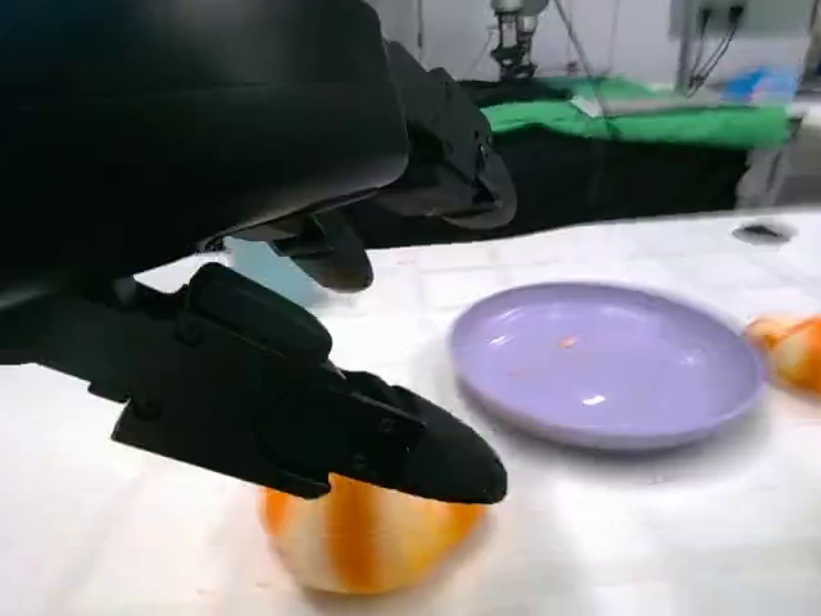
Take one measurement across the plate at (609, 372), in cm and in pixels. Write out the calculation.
Physical size ≈ 18.9 cm
Edge pixels: (448, 344), (763, 392)
Size in pixels = sqrt((763 - 448)^2 + (392 - 344)^2) = 319 px
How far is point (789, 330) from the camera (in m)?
0.33
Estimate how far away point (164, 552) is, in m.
0.24
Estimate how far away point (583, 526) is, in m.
0.24
